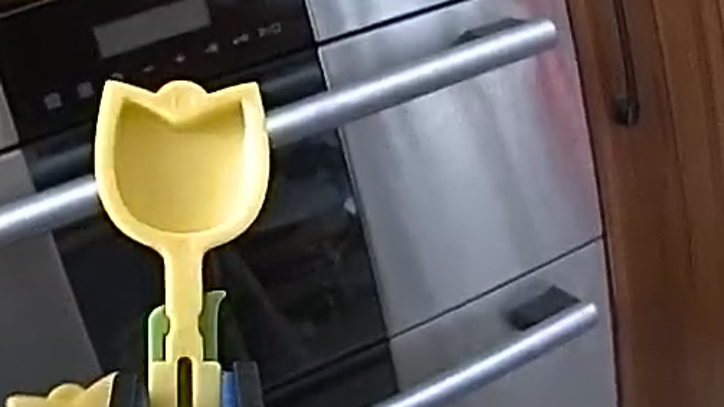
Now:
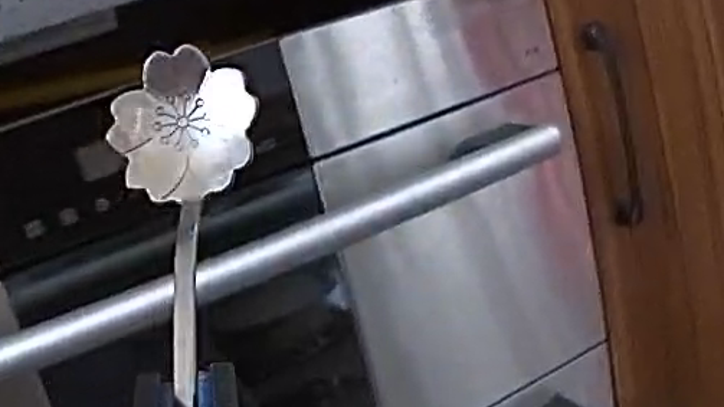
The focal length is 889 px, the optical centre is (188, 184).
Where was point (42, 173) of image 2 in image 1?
[61, 48]
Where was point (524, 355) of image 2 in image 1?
[522, 245]
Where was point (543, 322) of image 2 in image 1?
[541, 213]
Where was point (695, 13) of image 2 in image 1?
out of view
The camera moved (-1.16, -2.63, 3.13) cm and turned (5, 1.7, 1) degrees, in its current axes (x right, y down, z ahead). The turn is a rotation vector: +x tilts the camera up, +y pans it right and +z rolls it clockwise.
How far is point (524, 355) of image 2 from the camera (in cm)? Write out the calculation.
Match in image 1: (522, 245)
Lens distortion: too large to triangulate
Depth ≈ 59.0 cm
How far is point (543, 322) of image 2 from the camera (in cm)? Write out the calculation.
Match in image 1: (541, 213)
Lens distortion: too large to triangulate
Depth ≈ 59.3 cm
